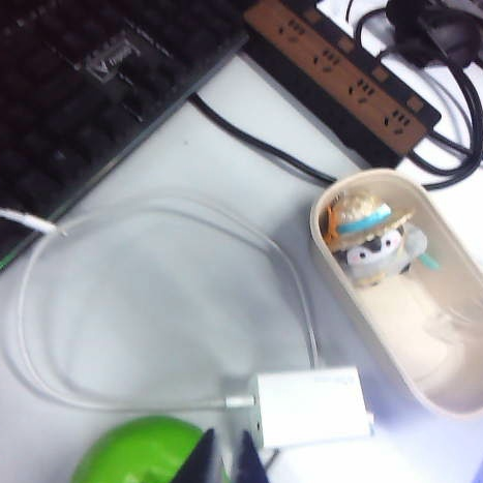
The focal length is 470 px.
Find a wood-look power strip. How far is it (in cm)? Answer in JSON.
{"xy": [375, 114], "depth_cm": 41.2}
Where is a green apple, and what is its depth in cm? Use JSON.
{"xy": [134, 460], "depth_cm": 21.3}
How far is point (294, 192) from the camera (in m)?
0.392
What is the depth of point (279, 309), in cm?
34.3
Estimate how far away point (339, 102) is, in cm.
40.8
